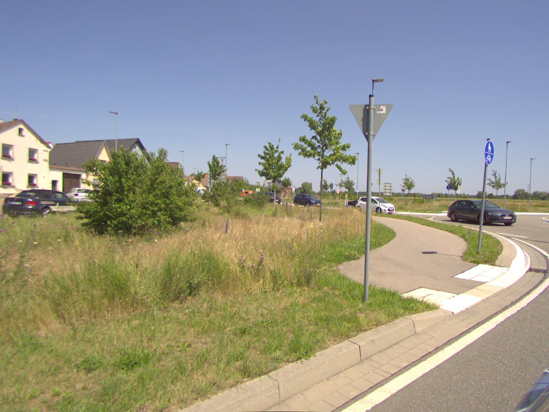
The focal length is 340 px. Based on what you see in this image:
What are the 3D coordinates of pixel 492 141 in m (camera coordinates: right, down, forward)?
(5.62, -1.60, 8.64)

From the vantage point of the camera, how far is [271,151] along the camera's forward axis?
3050 centimetres

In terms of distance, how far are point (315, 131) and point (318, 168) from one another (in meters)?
1.76

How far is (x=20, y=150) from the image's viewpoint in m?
36.6

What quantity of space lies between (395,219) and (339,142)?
10313 millimetres

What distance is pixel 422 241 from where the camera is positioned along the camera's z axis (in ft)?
38.1

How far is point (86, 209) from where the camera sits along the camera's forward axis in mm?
8516

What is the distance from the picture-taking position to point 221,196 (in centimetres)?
1979

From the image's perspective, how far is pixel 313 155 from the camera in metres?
16.2

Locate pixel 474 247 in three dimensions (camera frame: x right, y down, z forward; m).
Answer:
(5.61, 1.11, 9.45)

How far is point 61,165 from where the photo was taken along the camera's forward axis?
5009 cm

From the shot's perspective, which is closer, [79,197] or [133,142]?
[79,197]

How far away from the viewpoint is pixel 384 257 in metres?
8.52

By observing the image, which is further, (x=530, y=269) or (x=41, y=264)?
(x=530, y=269)

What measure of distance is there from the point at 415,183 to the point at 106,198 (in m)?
77.0

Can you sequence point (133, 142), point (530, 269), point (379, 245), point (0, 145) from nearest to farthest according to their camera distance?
point (530, 269), point (379, 245), point (0, 145), point (133, 142)

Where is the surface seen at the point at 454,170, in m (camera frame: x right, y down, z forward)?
(35.12, -6.66, 65.41)

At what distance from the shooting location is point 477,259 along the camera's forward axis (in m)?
7.97

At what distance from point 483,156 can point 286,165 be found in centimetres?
2134

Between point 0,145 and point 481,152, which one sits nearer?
point 481,152

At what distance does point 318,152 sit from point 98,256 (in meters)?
12.8

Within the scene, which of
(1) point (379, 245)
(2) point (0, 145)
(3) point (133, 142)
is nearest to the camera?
(1) point (379, 245)

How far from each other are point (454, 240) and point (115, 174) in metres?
10.9
